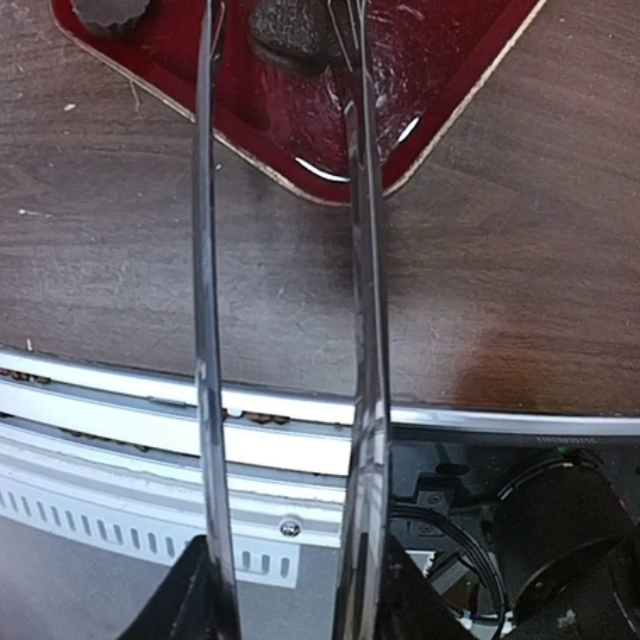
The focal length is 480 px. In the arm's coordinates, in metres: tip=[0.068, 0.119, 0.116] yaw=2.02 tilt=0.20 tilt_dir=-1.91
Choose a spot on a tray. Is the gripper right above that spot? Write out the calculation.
Tray: pixel (442, 24)
Going straight down, the gripper lands at: (330, 358)
Gap right in the image ≈ 0.045 m
Gap up in the image ≈ 0.135 m
Image right, in the arm's axes = (cos(yaw), sin(yaw)) = (cos(2.02), sin(2.02)) = (-0.434, 0.901)
Image up, in the arm's axes = (-sin(yaw), cos(yaw)) = (-0.901, -0.434)
Move = gap right × image right + gap up × image up = 0.045 × (-0.434, 0.901) + 0.135 × (-0.901, -0.434) = (-0.141, -0.018) m
New position = tip + move = (0.068, 0.119) + (-0.141, -0.018) = (-0.073, 0.101) m
Length of the move = √((-0.141)² + (-0.018)²) = 0.142 m
Lined up (within 0.02 m)? 0.142 ≥ 0.02, so no
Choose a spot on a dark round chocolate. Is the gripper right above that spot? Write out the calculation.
Dark round chocolate: pixel (109, 4)
Going straight down, the gripper lands at: (330, 358)
Gap right in the image ≈ -0.077 m
Gap up in the image ≈ 0.146 m
Image right, in the arm's axes = (cos(yaw), sin(yaw)) = (cos(2.02), sin(2.02)) = (-0.434, 0.901)
Image up, in the arm's axes = (-sin(yaw), cos(yaw)) = (-0.901, -0.434)
Move = gap right × image right + gap up × image up = -0.077 × (-0.434, 0.901) + 0.146 × (-0.901, -0.434) = (-0.098, -0.133) m
New position = tip + move = (0.068, 0.119) + (-0.098, -0.133) = (-0.030, -0.014) m
Length of the move = √((-0.098)² + (-0.133)²) = 0.165 m
Lined up (within 0.02 m)? 0.165 ≥ 0.02, so no
